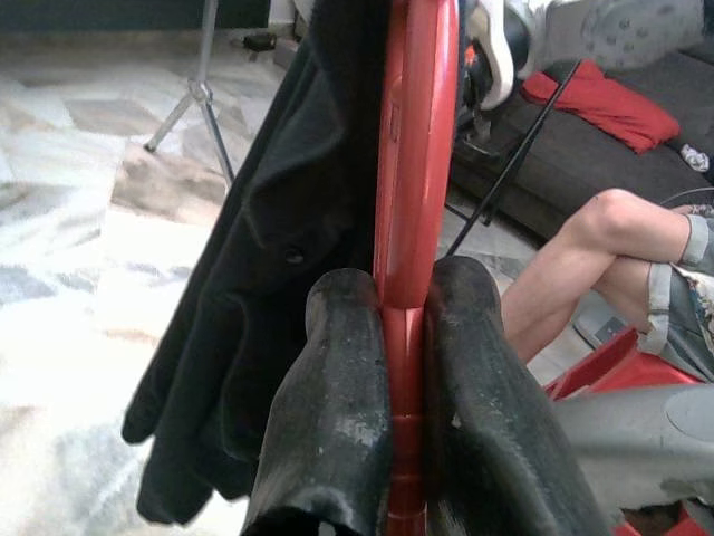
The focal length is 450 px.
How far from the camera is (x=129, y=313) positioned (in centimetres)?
103.5

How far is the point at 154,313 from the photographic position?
41.57 inches

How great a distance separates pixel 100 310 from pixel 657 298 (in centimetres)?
112.5

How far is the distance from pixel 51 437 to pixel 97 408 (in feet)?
0.270

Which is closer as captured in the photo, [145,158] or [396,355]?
[396,355]

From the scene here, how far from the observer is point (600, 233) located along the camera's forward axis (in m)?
0.778

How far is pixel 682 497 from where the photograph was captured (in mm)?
358

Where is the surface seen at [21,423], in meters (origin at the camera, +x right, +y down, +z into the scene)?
(-0.601, 0.281, 0.800)

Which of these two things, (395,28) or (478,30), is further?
(478,30)

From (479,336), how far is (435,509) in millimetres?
25

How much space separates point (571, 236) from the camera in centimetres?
81.3

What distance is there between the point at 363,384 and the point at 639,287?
873mm

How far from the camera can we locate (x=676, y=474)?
0.351 m

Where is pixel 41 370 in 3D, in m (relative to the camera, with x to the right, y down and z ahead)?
(-0.621, 0.203, 0.879)

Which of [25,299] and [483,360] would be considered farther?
[25,299]

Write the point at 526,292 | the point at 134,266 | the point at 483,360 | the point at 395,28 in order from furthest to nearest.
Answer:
the point at 134,266 > the point at 526,292 > the point at 395,28 > the point at 483,360

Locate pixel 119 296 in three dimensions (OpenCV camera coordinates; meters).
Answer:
(-0.563, 0.069, 1.061)

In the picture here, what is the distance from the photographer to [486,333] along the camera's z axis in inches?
2.70

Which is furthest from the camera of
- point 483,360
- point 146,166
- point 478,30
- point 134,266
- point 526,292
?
point 146,166

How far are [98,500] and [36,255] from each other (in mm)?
639

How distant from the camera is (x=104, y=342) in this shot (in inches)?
37.76

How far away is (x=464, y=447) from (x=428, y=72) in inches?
2.22

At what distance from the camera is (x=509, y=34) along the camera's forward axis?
297 mm
